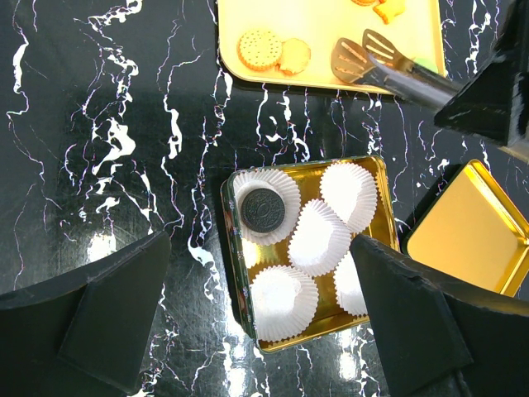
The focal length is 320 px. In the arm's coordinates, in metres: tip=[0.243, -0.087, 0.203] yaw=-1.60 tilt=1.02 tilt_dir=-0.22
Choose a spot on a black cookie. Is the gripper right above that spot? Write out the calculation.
Black cookie: pixel (263, 206)
Where the gripper would land: (208, 241)
Offset right in the picture ≈ 0.052 m
Offset up in the picture ≈ 0.037 m
Picture right, in the arm's axes = (cos(yaw), sin(yaw)) = (cos(-1.60), sin(-1.60)) = (-0.029, -1.000)
Picture up, in the arm's axes = (-sin(yaw), cos(yaw)) = (1.000, -0.029)
Move = offset right * picture right + offset up * picture up = 0.052 * (-0.029, -1.000) + 0.037 * (1.000, -0.029) = (0.035, -0.053) m
New position = tip + move = (0.243, -0.087) + (0.035, -0.053) = (0.278, -0.140) m
Distance to move = sqrt(0.035^2 + (-0.053)^2) = 0.064 m
Lined up (within 0.02 m)? 0.064 >= 0.02, so no
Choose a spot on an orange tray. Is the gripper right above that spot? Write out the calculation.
Orange tray: pixel (318, 22)
Where the gripper would land: (208, 241)
Offset right in the picture ≈ 0.124 m
Offset up in the picture ≈ 0.267 m
Picture right, in the arm's axes = (cos(yaw), sin(yaw)) = (cos(-1.60), sin(-1.60)) = (-0.029, -1.000)
Picture up, in the arm's axes = (-sin(yaw), cos(yaw)) = (1.000, -0.029)
Move = offset right * picture right + offset up * picture up = 0.124 * (-0.029, -1.000) + 0.267 * (1.000, -0.029) = (0.263, -0.132) m
New position = tip + move = (0.243, -0.087) + (0.263, -0.132) = (0.506, -0.219) m
Distance to move = sqrt(0.263^2 + (-0.132)^2) = 0.294 m
Lined up (within 0.02 m)? 0.294 >= 0.02, so no
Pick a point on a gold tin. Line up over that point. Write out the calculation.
Gold tin: pixel (331, 318)
Where the gripper would land: (208, 241)
Offset right in the picture ≈ 0.125 m
Offset up in the picture ≈ -0.078 m
Picture right, in the arm's axes = (cos(yaw), sin(yaw)) = (cos(-1.60), sin(-1.60)) = (-0.029, -1.000)
Picture up, in the arm's axes = (-sin(yaw), cos(yaw)) = (1.000, -0.029)
Move = offset right * picture right + offset up * picture up = 0.125 * (-0.029, -1.000) + (-0.078) * (1.000, -0.029) = (-0.082, -0.123) m
New position = tip + move = (0.243, -0.087) + (-0.082, -0.123) = (0.161, -0.210) m
Distance to move = sqrt((-0.082)^2 + (-0.123)^2) = 0.148 m
Lined up before moving (within 0.02 m)? 0.148 >= 0.02, so no
